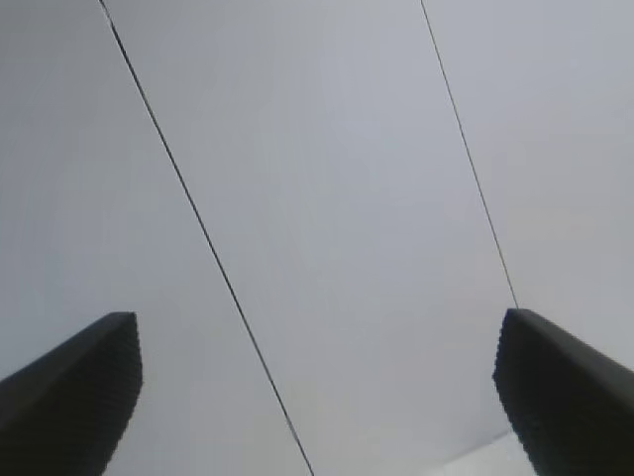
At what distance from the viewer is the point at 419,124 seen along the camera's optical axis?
57.2 centimetres

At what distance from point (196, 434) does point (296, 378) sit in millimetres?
131

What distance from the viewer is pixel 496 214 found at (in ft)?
2.001

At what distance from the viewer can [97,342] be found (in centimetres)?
10.1

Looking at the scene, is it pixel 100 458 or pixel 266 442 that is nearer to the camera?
pixel 100 458

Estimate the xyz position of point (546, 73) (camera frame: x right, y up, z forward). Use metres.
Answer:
(0.254, 0.171, 0.587)

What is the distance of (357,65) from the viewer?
54.8 centimetres

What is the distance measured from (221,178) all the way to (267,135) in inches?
2.67

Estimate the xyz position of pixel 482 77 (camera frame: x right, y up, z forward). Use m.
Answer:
(0.178, 0.163, 0.574)

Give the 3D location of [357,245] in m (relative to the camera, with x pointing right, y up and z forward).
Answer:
(0.039, -0.025, 0.584)

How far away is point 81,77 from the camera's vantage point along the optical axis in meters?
0.499

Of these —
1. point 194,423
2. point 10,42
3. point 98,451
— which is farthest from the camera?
point 194,423

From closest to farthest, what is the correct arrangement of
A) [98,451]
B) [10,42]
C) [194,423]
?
[98,451], [10,42], [194,423]

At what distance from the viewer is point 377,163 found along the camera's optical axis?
1.872ft

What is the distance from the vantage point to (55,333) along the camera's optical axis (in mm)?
539

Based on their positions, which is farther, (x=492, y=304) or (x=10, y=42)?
(x=492, y=304)

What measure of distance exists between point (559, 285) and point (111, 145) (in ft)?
1.795

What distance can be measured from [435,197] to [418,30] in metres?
0.185

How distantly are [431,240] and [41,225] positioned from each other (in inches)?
16.50

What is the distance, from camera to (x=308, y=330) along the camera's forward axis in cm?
59.3

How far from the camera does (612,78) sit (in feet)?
1.979

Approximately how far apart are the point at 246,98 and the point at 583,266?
461 millimetres
